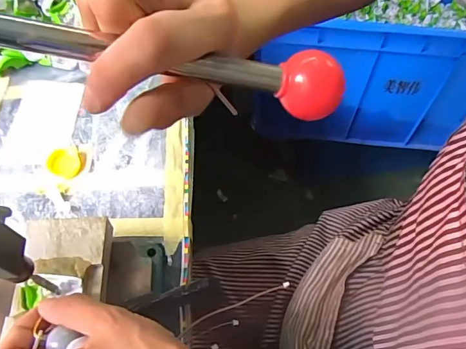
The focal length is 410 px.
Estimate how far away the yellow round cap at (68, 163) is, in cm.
39.0
